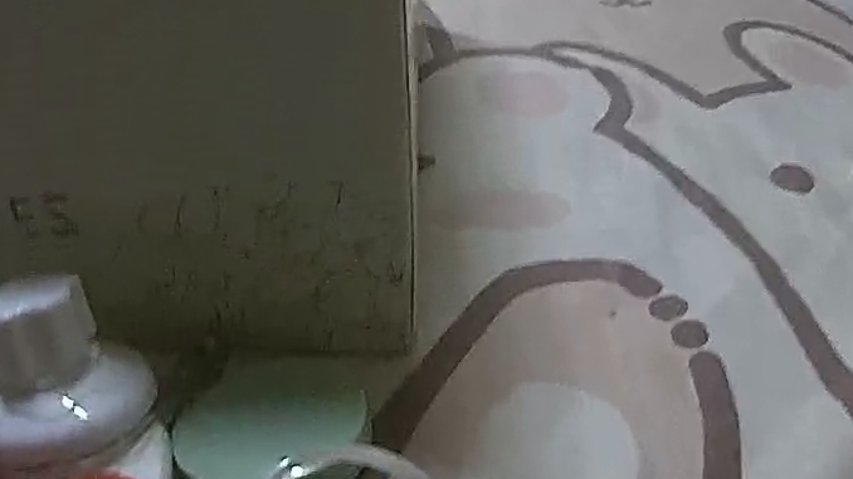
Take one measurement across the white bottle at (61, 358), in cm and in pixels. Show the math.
Actual span ≈ 4.7 cm
Endpoints: (61, 275), (61, 473)
Span in pixels = 473 - 275 = 198 px
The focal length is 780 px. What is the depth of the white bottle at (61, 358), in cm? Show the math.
Distance from the camera = focal length · actual span / span in pixels = 780 · 4.7 / 198 = 18.5 cm
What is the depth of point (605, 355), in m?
0.21
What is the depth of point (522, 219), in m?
0.26
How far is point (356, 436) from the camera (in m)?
0.18
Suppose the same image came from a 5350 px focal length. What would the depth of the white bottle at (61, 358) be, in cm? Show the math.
Distance from the camera = focal length · actual span / span in pixels = 5350 · 4.7 / 198 = 127.0 cm
